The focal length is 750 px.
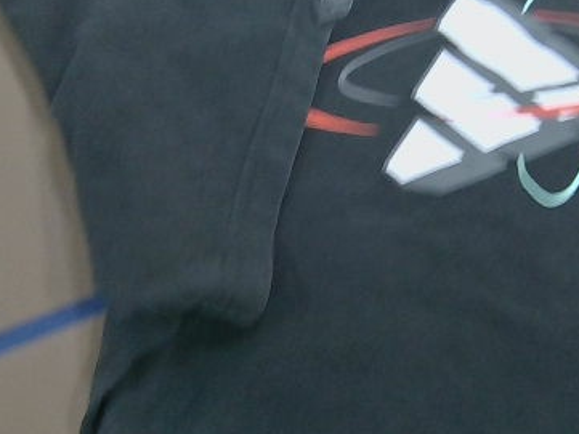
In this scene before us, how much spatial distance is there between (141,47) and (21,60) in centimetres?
6.0

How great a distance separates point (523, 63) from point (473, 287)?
5.49 inches

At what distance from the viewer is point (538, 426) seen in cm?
33.2

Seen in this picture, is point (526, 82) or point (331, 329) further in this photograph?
point (526, 82)

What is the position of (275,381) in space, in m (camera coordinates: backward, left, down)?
(-0.327, 0.006, 0.072)

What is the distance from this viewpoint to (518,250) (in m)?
0.368

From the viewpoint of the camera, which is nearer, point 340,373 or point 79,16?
point 340,373

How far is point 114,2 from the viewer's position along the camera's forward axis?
1.301 feet

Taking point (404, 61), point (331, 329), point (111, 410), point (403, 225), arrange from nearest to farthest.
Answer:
point (111, 410) < point (331, 329) < point (403, 225) < point (404, 61)

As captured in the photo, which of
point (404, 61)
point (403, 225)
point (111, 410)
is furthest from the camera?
point (404, 61)

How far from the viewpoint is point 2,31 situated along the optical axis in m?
0.391

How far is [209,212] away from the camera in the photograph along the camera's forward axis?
35.6 centimetres

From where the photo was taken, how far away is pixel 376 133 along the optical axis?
1.268 ft

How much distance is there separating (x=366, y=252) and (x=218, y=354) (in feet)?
0.284

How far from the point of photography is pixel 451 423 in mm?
328

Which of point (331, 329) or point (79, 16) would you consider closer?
point (331, 329)

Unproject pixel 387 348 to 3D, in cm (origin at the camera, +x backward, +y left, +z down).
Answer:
(-34.1, -4.5, 6.1)

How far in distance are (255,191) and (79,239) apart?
8.5 cm

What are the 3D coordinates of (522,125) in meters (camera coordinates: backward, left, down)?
(-0.396, -0.125, -0.049)

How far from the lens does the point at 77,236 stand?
0.352 metres

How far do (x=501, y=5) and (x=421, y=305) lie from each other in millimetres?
193

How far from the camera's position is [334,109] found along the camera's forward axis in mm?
390

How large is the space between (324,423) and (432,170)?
140mm
